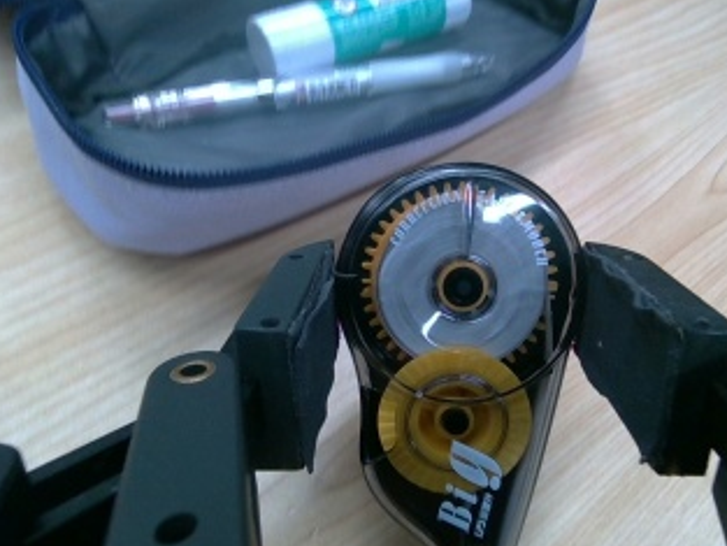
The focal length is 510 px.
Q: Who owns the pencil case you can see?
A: I can't tell who owns it from the picture.
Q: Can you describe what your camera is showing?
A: My gripper's two dark jaws are around a black correction tape dispenser with yellow gears, and behind it an open pale purple pouch holding a pen and a white and green tube sits on a light wooden surface.
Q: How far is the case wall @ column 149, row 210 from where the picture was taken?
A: It's 5.3 in away.
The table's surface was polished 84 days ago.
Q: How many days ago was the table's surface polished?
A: It was polished 84 days ago.
